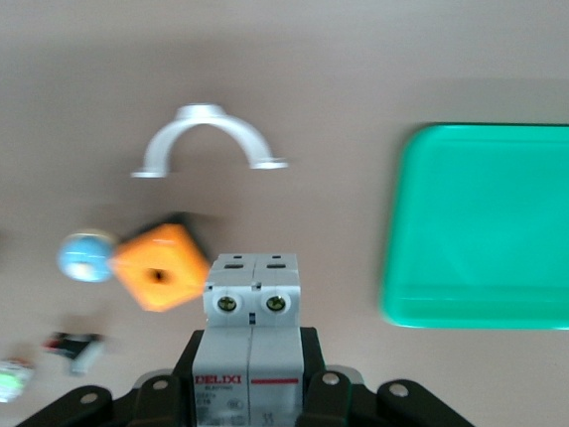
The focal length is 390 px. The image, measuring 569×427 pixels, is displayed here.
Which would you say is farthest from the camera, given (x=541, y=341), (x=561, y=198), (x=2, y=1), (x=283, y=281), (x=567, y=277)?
(x=541, y=341)

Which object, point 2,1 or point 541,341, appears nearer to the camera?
point 2,1

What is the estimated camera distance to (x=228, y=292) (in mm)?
145

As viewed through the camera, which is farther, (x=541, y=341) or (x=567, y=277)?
(x=541, y=341)

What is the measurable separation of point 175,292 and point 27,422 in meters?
0.334

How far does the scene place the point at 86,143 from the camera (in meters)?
0.414

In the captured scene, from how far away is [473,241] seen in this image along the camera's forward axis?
47.3 cm

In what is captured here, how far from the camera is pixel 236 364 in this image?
12.5 cm

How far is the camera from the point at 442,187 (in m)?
0.439

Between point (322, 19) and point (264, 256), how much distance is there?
0.277 m

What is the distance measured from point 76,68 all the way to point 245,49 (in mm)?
172

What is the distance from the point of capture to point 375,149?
420 millimetres

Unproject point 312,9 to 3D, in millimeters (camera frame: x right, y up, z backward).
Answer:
(26, 192, -357)

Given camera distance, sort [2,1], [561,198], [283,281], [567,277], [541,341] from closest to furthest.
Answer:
[283,281] → [2,1] → [561,198] → [567,277] → [541,341]

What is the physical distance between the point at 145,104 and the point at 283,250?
230mm

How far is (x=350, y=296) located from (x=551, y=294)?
0.267 meters

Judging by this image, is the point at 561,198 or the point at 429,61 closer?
the point at 429,61

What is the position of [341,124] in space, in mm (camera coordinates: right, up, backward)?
(60, 94, -408)

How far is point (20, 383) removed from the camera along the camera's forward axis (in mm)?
551

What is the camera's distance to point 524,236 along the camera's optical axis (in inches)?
18.50

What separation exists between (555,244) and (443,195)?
166mm

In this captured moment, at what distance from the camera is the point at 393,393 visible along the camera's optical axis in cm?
10.7

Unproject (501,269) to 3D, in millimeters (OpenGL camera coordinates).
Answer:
(278, -72, -492)
